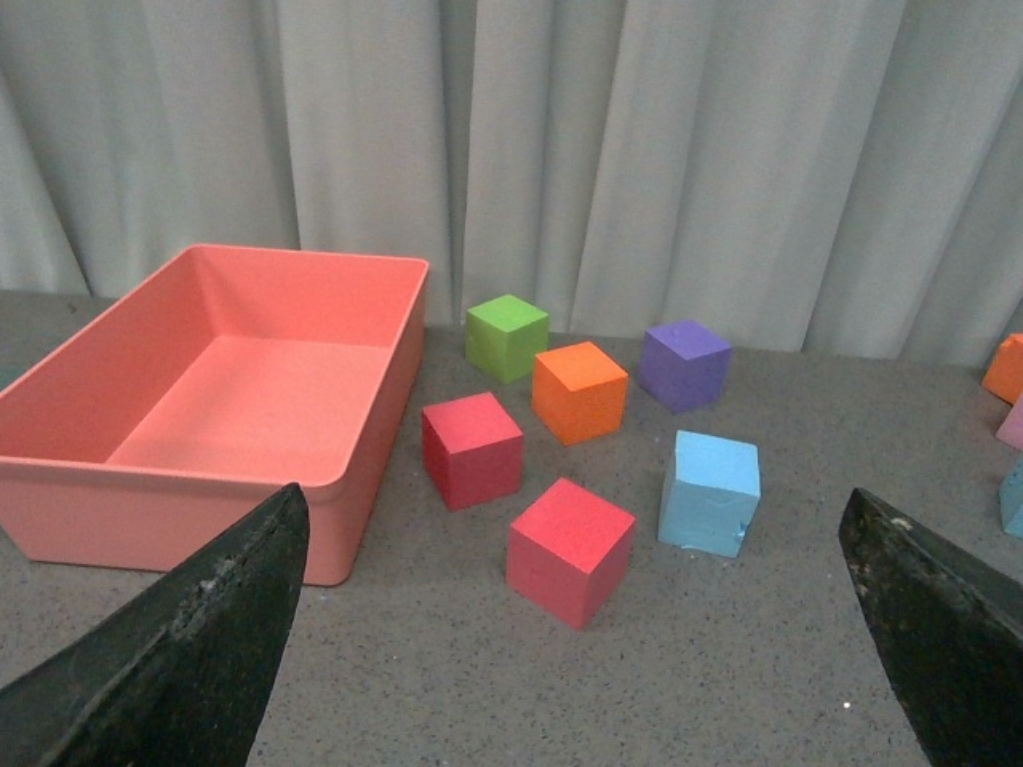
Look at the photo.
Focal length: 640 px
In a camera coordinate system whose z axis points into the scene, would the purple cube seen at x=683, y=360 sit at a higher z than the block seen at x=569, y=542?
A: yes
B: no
A: yes

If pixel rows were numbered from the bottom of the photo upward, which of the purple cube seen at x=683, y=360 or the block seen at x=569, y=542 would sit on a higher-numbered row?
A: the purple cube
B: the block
A: the purple cube

